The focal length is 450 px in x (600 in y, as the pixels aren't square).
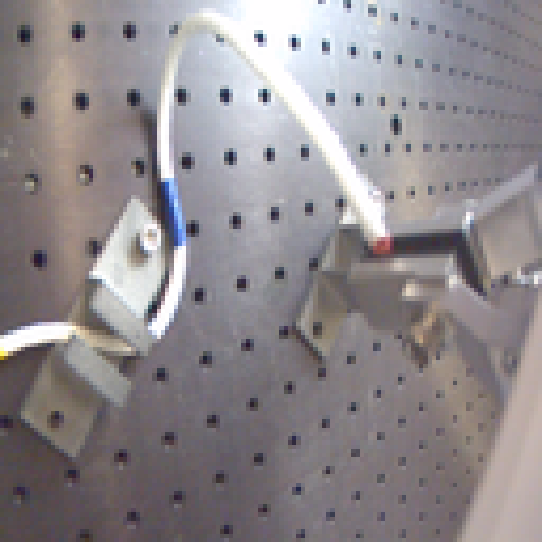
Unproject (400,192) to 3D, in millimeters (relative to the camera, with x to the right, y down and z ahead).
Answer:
(87, -43, 298)

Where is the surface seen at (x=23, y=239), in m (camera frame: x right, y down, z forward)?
(-0.103, -0.011, 0.162)

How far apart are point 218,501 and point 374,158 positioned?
0.608ft

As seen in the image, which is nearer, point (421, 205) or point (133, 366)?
point (133, 366)

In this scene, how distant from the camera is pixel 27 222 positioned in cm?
16.3

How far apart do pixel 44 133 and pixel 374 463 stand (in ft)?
0.823

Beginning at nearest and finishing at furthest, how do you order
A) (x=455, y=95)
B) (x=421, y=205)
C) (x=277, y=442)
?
(x=277, y=442) < (x=421, y=205) < (x=455, y=95)

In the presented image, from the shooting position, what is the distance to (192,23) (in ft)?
0.523

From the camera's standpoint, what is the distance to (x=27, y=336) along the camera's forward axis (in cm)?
15.5

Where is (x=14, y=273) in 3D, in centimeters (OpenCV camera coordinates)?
(-10.6, 0.0, 16.0)

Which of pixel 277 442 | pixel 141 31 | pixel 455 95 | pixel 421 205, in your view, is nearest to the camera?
pixel 141 31

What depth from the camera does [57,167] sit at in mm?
170

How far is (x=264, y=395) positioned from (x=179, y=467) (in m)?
0.055

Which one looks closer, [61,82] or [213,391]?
[61,82]

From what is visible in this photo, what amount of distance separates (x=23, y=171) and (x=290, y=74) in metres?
0.147

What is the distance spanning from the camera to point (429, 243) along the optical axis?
122 millimetres

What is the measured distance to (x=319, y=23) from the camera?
253 millimetres

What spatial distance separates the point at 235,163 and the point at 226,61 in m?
0.042

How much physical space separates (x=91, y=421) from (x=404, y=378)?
21.6cm

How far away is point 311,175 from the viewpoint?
9.88 inches

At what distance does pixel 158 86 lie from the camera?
0.642 feet

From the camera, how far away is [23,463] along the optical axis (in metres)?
0.162
